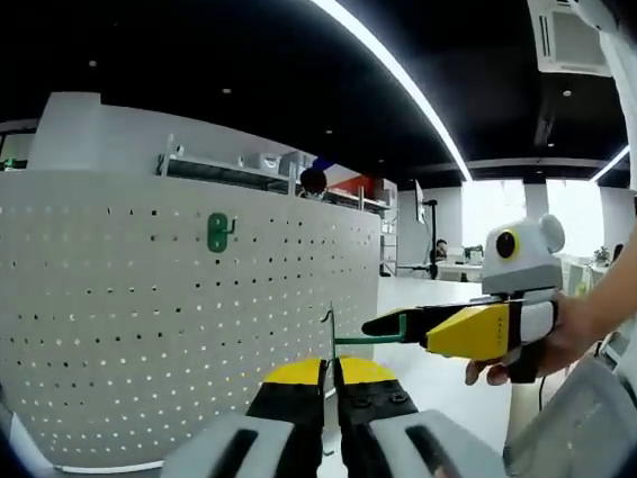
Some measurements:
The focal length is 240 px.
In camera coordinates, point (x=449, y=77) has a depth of 197 cm.
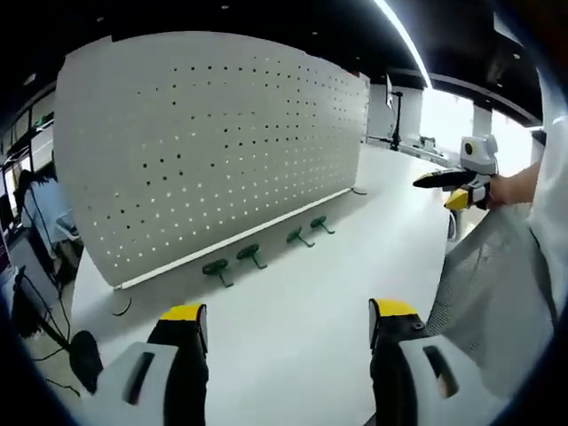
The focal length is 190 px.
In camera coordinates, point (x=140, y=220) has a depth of 21 cm.
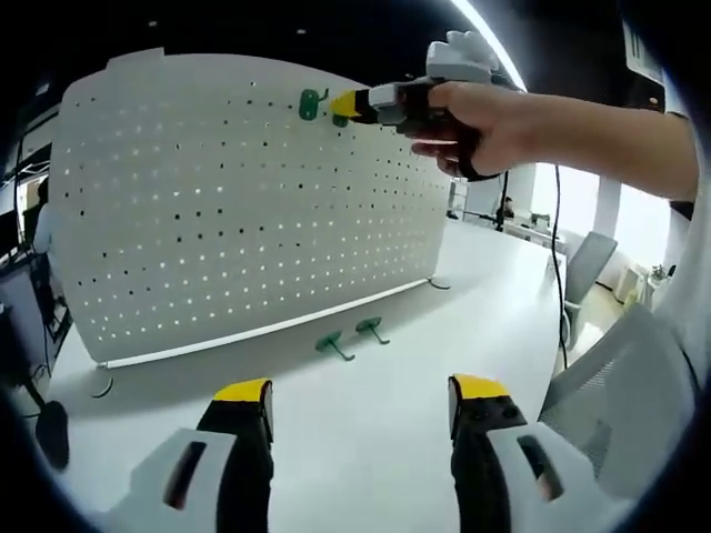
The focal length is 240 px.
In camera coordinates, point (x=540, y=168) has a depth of 361 cm.
